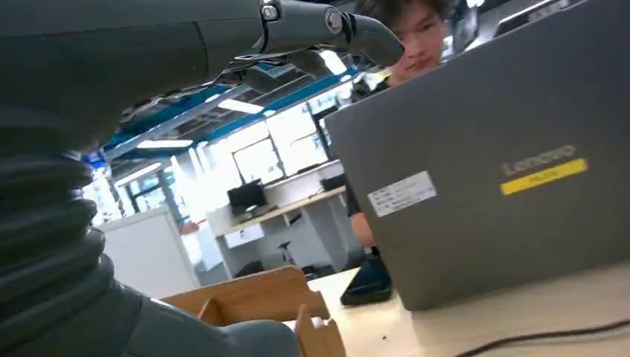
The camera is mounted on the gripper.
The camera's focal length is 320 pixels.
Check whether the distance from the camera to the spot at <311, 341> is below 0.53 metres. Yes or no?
Yes.
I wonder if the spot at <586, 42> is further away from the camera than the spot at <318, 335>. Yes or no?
Yes.
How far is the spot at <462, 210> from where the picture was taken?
0.327 metres.
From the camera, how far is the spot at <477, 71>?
0.290 metres.
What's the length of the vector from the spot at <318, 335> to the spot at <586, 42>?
0.328 metres.
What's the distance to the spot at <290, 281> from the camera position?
0.250 metres.
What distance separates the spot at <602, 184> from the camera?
0.300 metres.
